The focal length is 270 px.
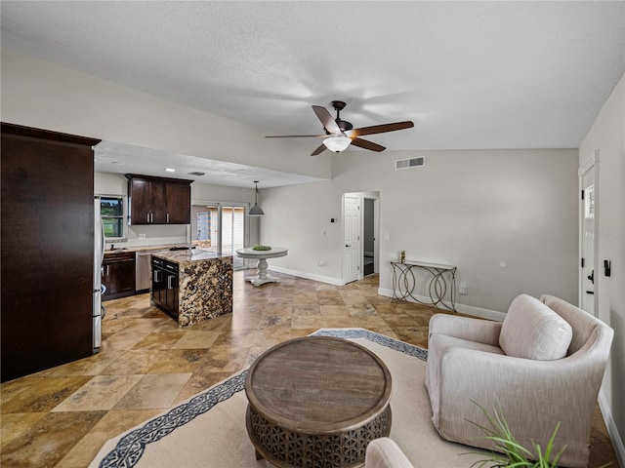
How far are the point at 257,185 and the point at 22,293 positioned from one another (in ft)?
16.4

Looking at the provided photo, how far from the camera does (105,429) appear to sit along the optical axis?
1958 millimetres

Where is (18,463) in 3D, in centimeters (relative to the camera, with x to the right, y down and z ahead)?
(-182, 142, 168)

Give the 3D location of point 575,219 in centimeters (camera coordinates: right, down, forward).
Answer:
(352, -19, 363)

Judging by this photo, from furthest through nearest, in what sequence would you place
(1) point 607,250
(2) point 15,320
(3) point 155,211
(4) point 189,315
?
(3) point 155,211 → (4) point 189,315 → (2) point 15,320 → (1) point 607,250

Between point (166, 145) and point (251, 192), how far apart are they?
451 centimetres

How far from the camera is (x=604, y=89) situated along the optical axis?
6.66 ft

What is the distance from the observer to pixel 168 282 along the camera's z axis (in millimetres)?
4039

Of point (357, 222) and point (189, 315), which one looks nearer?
point (189, 315)

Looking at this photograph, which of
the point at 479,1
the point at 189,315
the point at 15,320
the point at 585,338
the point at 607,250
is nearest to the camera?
the point at 479,1

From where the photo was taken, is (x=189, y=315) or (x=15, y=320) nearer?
(x=15, y=320)

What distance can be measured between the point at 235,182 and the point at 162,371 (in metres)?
4.61

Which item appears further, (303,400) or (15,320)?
(15,320)

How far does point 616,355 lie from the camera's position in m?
1.88

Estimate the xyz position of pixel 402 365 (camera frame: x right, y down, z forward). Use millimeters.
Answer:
(937, 1363, 2820)

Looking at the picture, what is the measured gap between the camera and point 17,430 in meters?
1.94

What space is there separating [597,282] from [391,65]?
2553 mm

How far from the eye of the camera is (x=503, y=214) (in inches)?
159

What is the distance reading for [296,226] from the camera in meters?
6.92

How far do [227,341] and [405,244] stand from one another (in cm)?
342

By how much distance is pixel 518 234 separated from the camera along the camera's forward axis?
3953 mm

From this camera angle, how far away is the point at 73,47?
2.16 metres

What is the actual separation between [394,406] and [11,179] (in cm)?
387
